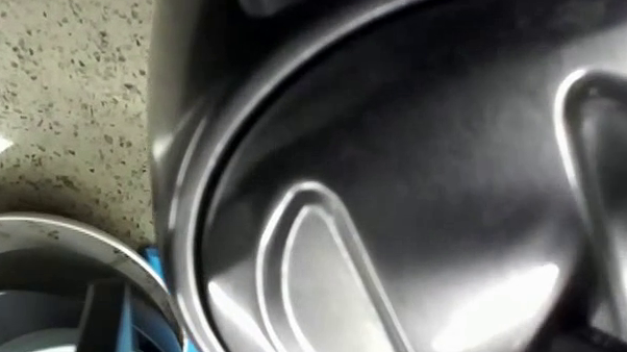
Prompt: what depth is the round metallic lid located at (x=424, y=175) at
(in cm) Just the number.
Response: 13.3

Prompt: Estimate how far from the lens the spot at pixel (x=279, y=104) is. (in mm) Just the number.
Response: 128

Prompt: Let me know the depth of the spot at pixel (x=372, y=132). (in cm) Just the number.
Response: 12.9

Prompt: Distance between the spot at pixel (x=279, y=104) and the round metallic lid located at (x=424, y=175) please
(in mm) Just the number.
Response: 27

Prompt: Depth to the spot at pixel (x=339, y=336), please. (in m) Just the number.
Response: 0.152

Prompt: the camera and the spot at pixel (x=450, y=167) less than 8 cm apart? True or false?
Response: False

